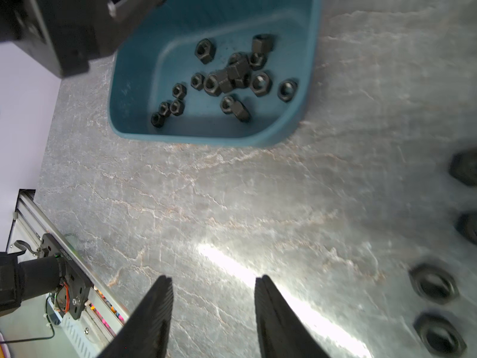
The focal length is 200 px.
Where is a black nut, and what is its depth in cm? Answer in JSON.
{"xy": [433, 282], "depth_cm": 13.7}
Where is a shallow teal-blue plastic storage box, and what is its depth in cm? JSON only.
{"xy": [157, 61], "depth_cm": 29.2}
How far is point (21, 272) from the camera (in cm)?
34.1
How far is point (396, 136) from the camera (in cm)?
15.9
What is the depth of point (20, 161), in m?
0.527
